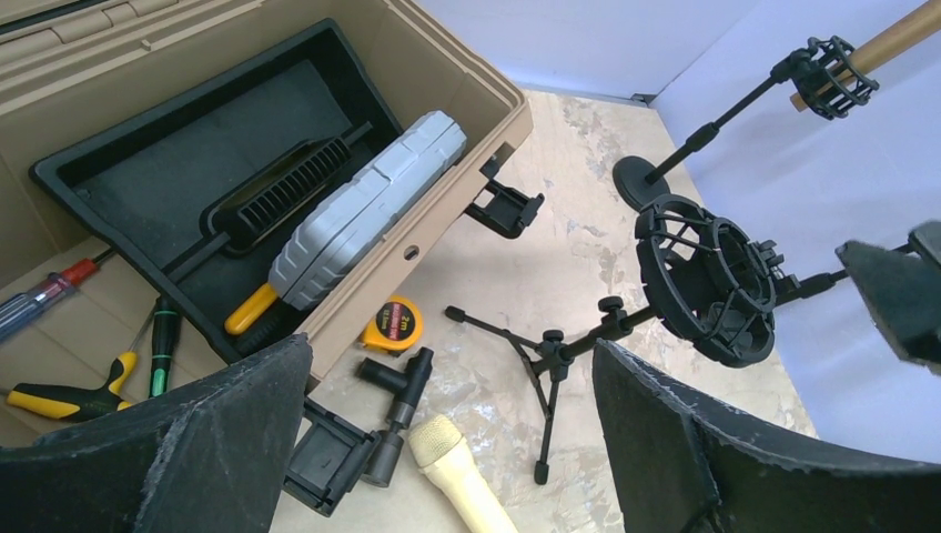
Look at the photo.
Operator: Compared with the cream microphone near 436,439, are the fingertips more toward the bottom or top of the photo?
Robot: The fingertips are closer to the top edge than the cream microphone near 436,439.
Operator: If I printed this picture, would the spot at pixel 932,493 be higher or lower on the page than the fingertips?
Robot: In the picture, the spot at pixel 932,493 appears lower than the fingertips.
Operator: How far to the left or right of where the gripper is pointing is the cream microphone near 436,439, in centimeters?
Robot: 2.7 cm to the left.
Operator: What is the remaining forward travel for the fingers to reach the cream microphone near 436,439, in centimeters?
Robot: It's 8.4 cm.
